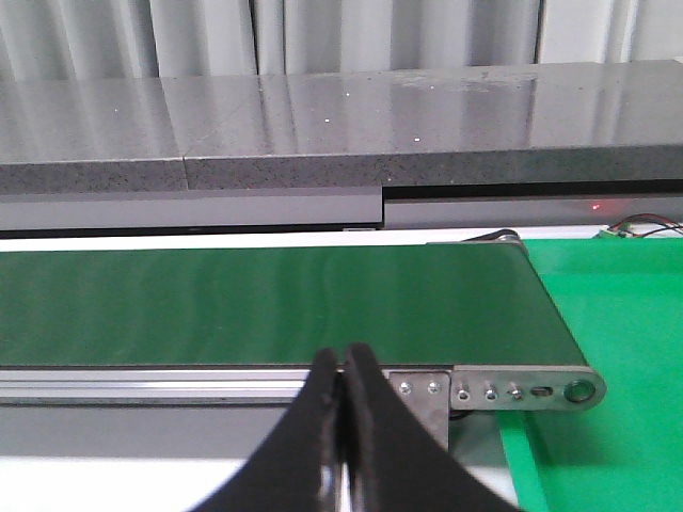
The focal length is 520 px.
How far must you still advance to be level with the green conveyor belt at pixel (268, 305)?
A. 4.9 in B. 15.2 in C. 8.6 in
C

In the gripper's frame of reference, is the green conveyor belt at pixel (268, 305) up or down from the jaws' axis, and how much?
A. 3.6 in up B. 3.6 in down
B

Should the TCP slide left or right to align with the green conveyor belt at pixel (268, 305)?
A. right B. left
B

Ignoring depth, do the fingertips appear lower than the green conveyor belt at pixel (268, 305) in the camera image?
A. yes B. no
A

